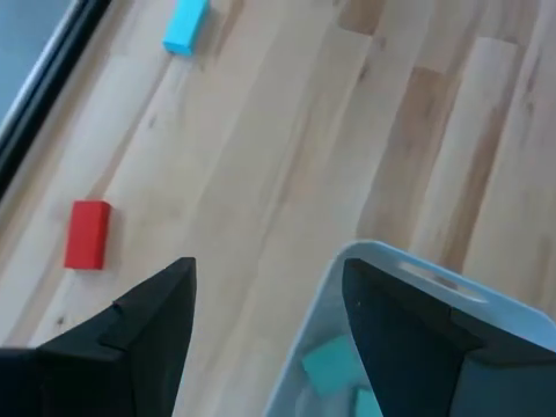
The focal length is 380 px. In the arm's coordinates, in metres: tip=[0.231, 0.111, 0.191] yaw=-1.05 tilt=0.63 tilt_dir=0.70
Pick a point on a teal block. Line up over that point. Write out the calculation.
Teal block: pixel (184, 28)
Where the gripper would land: (288, 303)
Error right in the image ≈ -0.092 m
Error up in the image ≈ 0.263 m
Image right, in the arm's axes = (cos(yaw), sin(yaw)) = (cos(-1.05), sin(-1.05)) = (0.498, -0.867)
Image up, in the arm's axes = (-sin(yaw), cos(yaw)) = (0.867, 0.498)
Move = error right × image right + error up × image up = -0.092 × (0.498, -0.867) + 0.263 × (0.867, 0.498) = (0.182, 0.211) m
Goal = tip + move = (0.231, 0.111) + (0.182, 0.211) = (0.413, 0.322) m
Length of the move = √(0.182² + 0.211²) = 0.279 m
Already lined up (within 0.02 m)? 0.279 ≥ 0.02, so no
